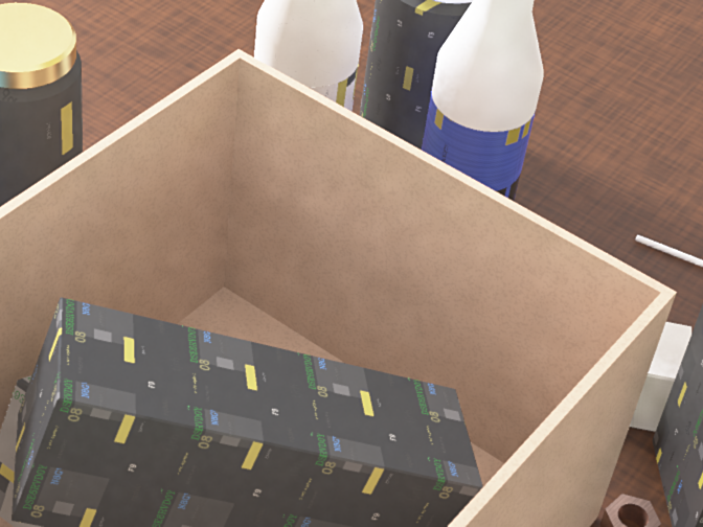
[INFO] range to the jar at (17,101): 847 mm.
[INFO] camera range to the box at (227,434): 653 mm.
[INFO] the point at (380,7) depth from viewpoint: 963 mm.
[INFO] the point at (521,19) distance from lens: 848 mm.
